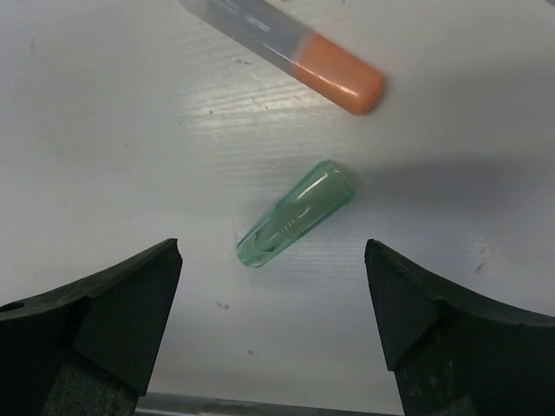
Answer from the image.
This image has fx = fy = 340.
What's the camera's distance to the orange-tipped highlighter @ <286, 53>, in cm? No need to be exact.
17 cm
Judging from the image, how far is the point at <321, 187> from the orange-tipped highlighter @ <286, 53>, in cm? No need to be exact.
7 cm
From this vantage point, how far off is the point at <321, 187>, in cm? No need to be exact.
19 cm
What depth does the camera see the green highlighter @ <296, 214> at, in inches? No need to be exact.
8 in
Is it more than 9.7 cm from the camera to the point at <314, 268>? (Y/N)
Y
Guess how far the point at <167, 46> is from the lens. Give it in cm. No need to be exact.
20 cm
